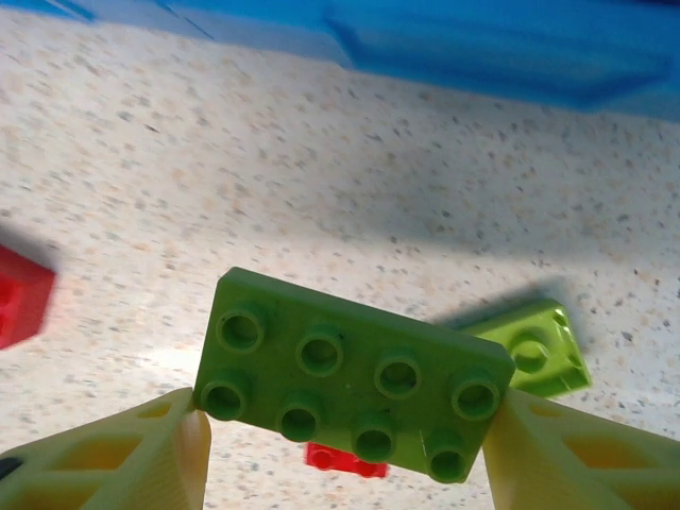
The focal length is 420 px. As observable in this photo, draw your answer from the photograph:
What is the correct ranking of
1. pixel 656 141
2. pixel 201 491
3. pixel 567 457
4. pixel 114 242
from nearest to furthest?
pixel 567 457 < pixel 201 491 < pixel 656 141 < pixel 114 242

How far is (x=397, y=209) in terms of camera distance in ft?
0.50

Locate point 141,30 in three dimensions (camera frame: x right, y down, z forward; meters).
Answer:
(-0.075, -0.085, 0.154)

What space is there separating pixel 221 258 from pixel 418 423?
0.11m

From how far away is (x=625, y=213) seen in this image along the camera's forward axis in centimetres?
14.3

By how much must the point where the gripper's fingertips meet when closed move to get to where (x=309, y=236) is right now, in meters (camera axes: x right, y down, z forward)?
(-0.014, -0.043, 0.067)

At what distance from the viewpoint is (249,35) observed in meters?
0.13

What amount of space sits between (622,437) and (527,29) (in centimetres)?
8.2

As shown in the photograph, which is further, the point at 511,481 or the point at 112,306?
the point at 112,306

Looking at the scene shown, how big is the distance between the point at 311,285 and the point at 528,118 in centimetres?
9.8

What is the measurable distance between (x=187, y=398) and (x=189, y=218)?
0.317ft

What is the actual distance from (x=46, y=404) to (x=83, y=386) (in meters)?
0.02

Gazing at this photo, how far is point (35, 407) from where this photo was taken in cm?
19.3

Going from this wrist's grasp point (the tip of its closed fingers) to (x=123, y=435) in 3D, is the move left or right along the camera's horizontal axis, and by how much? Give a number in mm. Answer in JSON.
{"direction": "left", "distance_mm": 39}

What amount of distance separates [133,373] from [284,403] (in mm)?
125

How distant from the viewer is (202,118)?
0.16 metres

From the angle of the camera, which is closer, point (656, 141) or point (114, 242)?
point (656, 141)

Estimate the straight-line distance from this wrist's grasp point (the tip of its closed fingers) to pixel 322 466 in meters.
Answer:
0.07

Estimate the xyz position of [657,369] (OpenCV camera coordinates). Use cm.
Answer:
(11.7, 4.1, 15.2)

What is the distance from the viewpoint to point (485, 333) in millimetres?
149

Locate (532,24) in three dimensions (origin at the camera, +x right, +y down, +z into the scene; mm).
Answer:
(41, -50, 88)

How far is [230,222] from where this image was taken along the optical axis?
0.535 feet

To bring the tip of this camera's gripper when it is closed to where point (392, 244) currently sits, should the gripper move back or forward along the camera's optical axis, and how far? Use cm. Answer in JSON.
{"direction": "forward", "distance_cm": 6.3}

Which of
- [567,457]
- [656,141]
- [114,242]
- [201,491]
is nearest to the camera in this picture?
[567,457]

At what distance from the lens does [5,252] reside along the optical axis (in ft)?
0.58

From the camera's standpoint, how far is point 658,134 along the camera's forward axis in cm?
13.7
